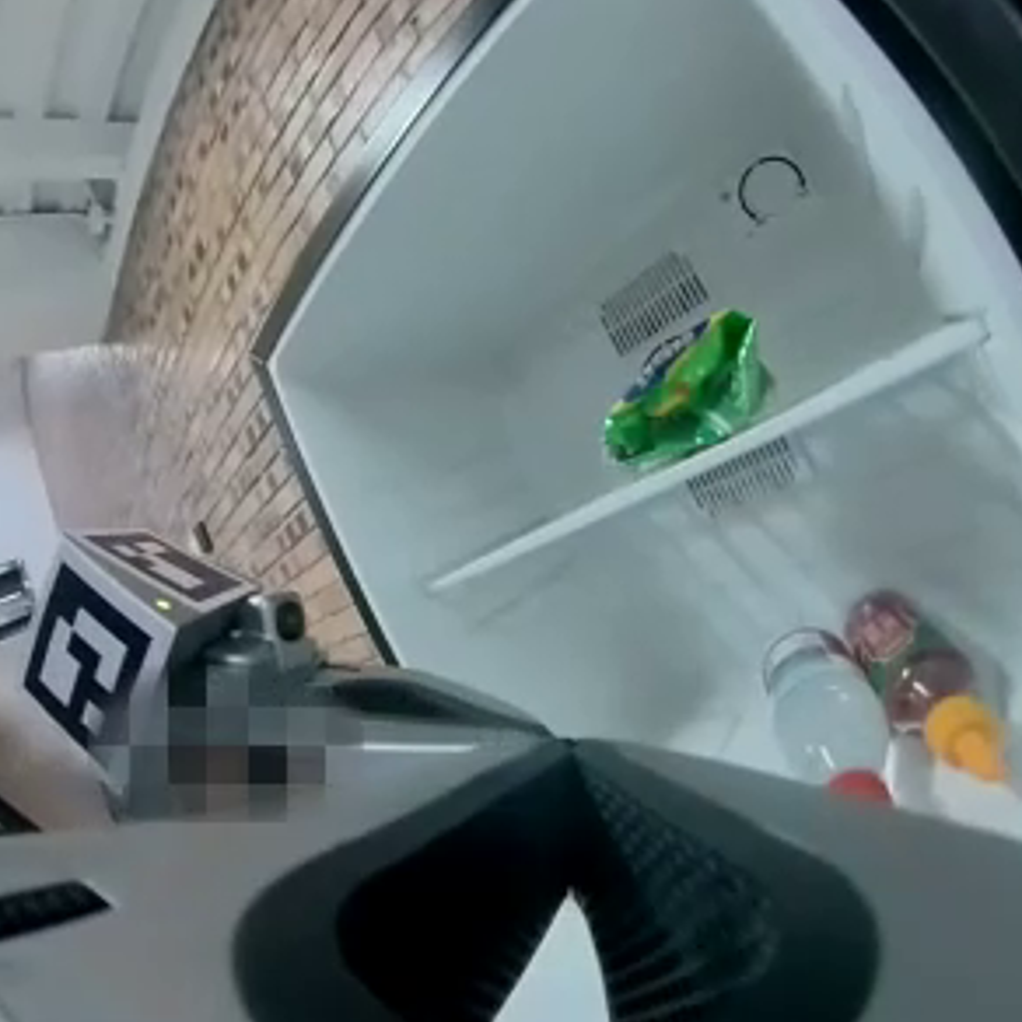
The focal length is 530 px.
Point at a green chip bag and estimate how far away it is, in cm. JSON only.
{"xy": [705, 383], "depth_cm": 24.3}
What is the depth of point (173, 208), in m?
1.145
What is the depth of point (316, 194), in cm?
78.5
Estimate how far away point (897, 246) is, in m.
0.281
